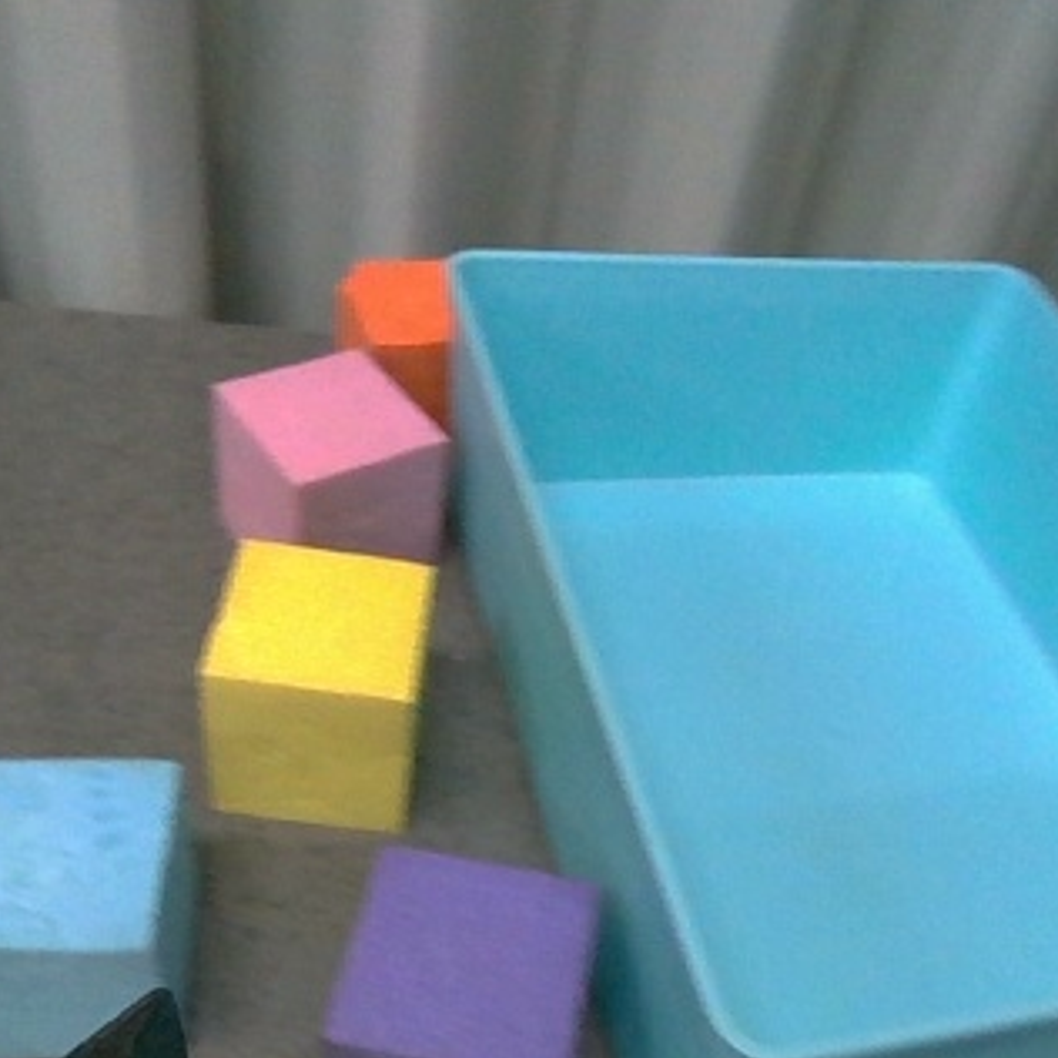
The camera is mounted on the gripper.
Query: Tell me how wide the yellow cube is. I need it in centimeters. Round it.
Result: roughly 6 cm
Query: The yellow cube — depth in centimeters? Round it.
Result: About 37 cm from the camera.
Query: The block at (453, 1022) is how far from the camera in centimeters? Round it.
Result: 31 cm from the camera.
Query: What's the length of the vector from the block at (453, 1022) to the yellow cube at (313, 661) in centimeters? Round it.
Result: ~12 cm
